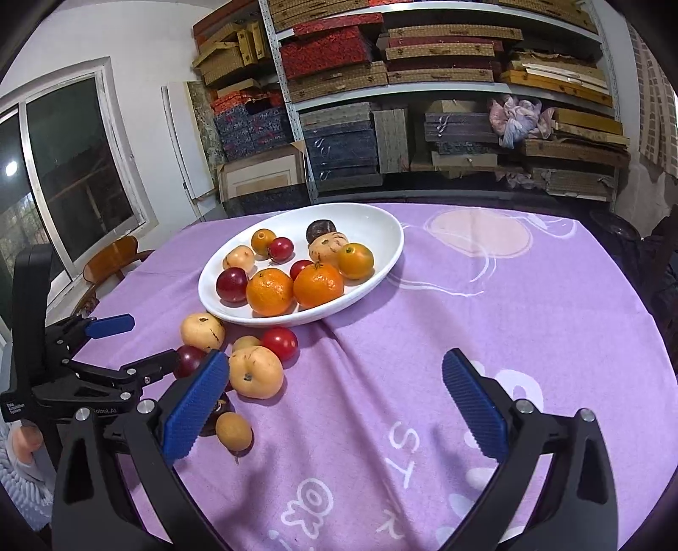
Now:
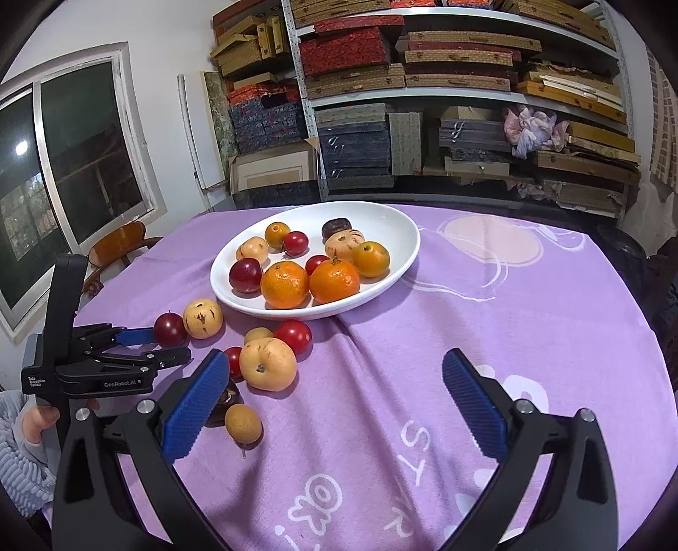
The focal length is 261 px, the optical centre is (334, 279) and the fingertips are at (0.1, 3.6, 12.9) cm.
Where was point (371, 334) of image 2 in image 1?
[358, 336]
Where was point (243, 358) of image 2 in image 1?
[231, 368]
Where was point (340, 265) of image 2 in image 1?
[322, 270]
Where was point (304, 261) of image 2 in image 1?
[288, 267]
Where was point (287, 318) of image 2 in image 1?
[273, 325]
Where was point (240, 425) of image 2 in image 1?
[230, 433]
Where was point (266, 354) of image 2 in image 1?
[251, 363]
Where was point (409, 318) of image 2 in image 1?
[396, 318]
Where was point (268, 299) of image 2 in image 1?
[254, 307]
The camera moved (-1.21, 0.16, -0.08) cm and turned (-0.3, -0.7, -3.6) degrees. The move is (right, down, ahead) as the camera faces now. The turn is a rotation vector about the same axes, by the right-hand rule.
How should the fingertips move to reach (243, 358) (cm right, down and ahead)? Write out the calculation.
Same point in image 1: (231, 368)
Lens distortion: too large to triangulate
Depth ≈ 18.2 cm
Right of the camera ≈ -6.9 cm
Down from the camera ≈ 6.0 cm
From the fingertips = (right, down, depth) − fingertips = (-6.9, 6.0, 18.2) − (0.1, 3.6, 12.9) = (-7.0, 2.4, 5.3) cm
Between the fingers? no
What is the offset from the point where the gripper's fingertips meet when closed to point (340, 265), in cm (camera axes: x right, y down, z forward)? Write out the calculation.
Same point in image 1: (322, 270)
Lens distortion: small
Without the rotation = (322, 270) rotated by (0.3, 0.7, 3.6) degrees = (326, 268)
Shift in x = 326 − 340 = -14 px
Pixels from centre = 326 − 334 = -8 px
Depth = (focal length × move right − pixels from centre × move ahead) / shift = (261 × (-1.21) − (-8) × (-0.08)) / (-14) = (-315.81 − 0.64) / (-14) = -316.45 / (-14) = 22.6 cm
Right of the camera = (x − centre x) × depth / focal length = (340 − 334) × 22.6 / 261 = 0.5 cm
Down from the camera = (y − centre y) × depth / focal length = (265 − 279) × 22.6 / 261 = -1.2 cm
From the fingertips = (right, down, depth) − fingertips = (0.5, -1.2, 22.6) − (0.1, 3.6, 12.9) = (0.4, -4.8, 9.7) cm
Between the fingers? no
